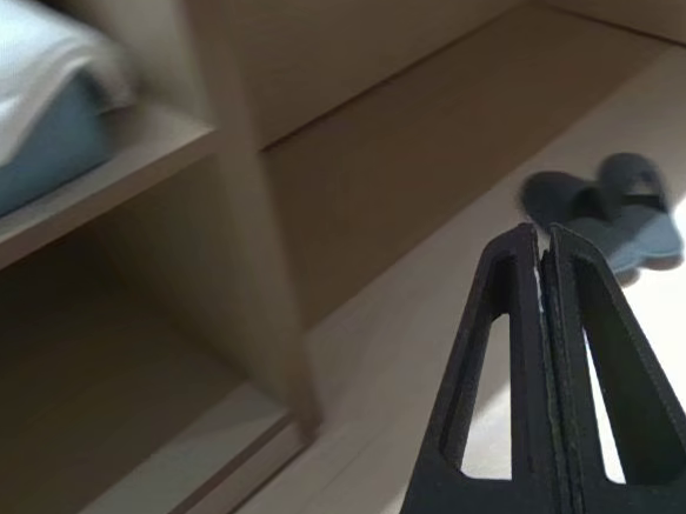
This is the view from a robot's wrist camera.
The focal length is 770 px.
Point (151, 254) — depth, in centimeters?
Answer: It's roughly 91.1 centimeters from the lens.
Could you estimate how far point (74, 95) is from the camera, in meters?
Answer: 0.576 meters or so.
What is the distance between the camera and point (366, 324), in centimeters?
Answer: Looks like 104.6 centimeters.
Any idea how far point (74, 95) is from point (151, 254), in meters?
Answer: Approximately 0.354 meters.
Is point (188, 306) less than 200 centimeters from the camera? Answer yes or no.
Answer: Yes.
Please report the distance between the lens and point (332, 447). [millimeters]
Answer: About 900 millimeters from the camera.
